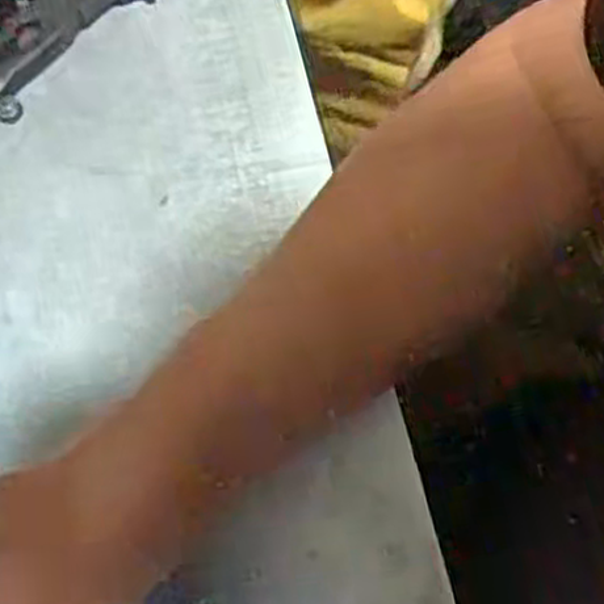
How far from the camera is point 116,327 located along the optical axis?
36.4 centimetres

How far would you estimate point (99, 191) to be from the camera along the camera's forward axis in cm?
39.3

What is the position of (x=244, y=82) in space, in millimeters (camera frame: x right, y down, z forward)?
(-24, -93, 425)

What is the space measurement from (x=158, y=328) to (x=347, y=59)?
637mm

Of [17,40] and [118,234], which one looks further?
[17,40]

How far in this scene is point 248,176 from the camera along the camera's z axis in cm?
40.1

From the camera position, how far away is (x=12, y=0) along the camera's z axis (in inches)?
17.59

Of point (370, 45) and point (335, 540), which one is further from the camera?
point (370, 45)

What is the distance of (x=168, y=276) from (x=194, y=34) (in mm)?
125

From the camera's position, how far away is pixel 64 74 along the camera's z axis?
424 mm

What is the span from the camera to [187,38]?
438 mm

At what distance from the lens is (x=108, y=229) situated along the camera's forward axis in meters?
0.386

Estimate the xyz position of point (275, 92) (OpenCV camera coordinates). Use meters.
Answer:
(-0.011, -0.088, 0.421)

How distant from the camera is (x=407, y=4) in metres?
0.902

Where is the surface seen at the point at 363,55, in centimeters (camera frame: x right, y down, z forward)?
(5.8, -23.2, 94.6)

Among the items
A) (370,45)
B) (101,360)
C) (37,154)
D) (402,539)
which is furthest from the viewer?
(370,45)

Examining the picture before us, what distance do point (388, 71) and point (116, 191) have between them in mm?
616

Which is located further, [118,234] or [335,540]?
[118,234]

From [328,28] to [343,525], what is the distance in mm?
677

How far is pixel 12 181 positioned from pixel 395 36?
60.5 cm

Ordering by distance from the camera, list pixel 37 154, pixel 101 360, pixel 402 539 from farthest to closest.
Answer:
pixel 37 154, pixel 101 360, pixel 402 539

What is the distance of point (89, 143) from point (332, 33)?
1.839ft

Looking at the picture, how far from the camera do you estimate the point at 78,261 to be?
1.238ft
